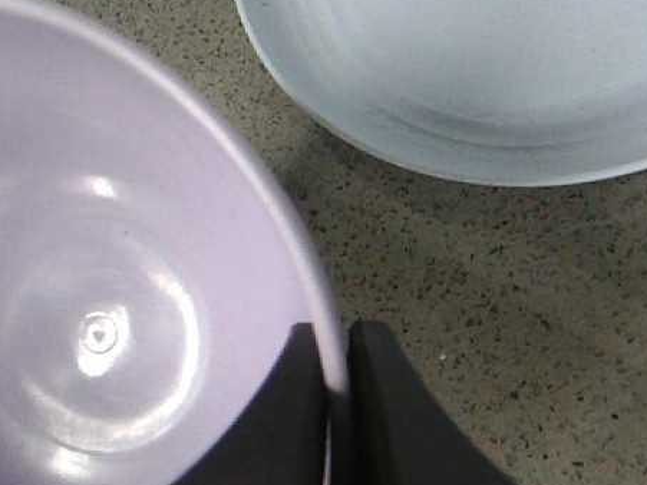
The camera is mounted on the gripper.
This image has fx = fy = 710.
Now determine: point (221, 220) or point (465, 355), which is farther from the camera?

point (465, 355)

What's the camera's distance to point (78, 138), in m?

0.141

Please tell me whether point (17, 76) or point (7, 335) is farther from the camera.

point (7, 335)

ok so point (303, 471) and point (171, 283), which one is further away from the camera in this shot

point (171, 283)

